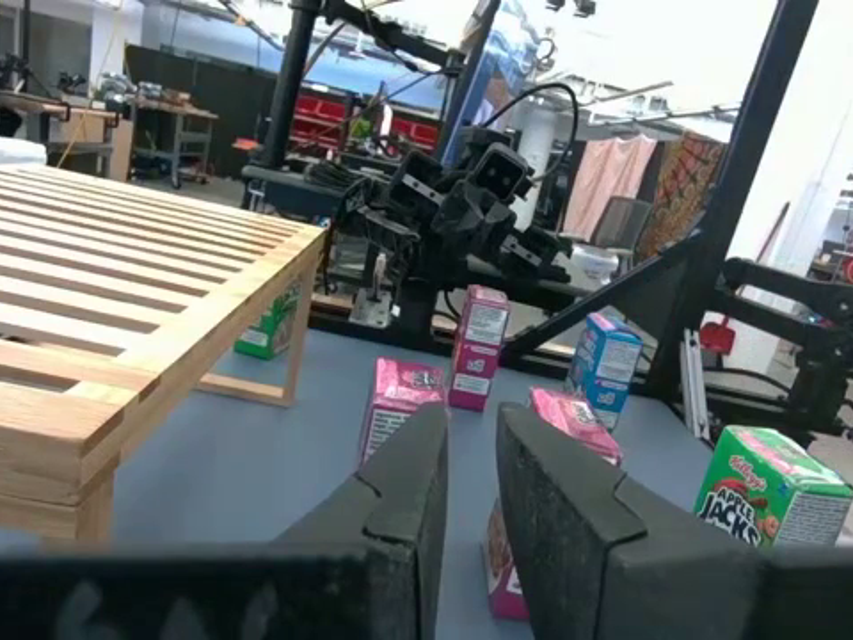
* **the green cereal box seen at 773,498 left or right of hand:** Right.
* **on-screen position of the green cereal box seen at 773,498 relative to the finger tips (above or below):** Below.
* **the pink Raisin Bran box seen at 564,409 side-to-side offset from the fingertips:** Right: 74 millimeters.
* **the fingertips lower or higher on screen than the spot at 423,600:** Higher.
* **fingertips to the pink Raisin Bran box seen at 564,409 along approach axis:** 208 millimeters.
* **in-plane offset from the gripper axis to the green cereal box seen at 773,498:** Right: 198 millimeters, down: 155 millimeters.
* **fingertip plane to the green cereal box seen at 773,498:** 186 millimeters.
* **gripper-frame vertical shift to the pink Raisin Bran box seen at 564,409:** Down: 108 millimeters.
